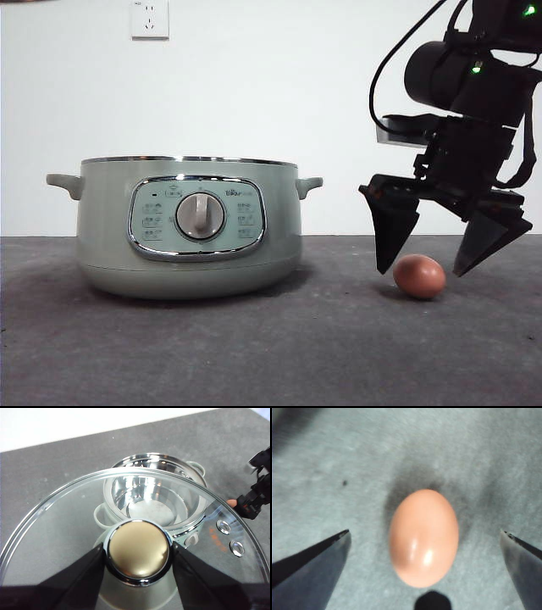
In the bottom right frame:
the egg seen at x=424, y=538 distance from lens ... 11.9cm
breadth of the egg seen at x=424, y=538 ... 4.2cm
